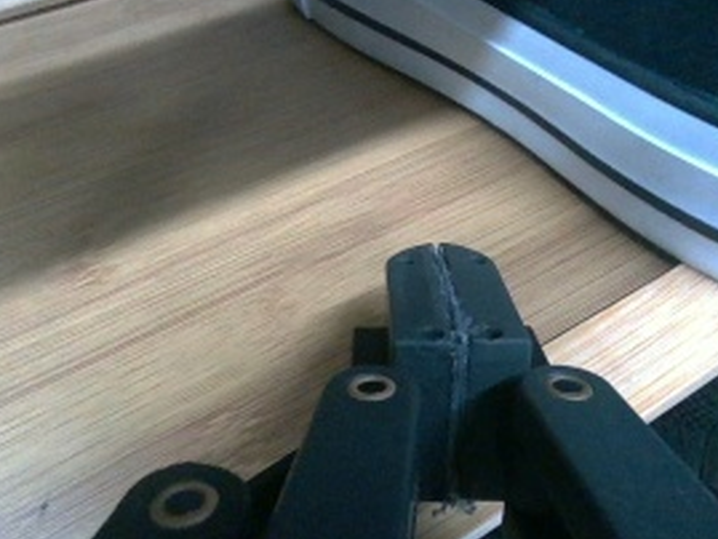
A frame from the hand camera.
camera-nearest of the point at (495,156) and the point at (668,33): the point at (668,33)
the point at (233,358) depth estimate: 113 mm
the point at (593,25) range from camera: 109 mm
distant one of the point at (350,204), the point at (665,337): the point at (350,204)
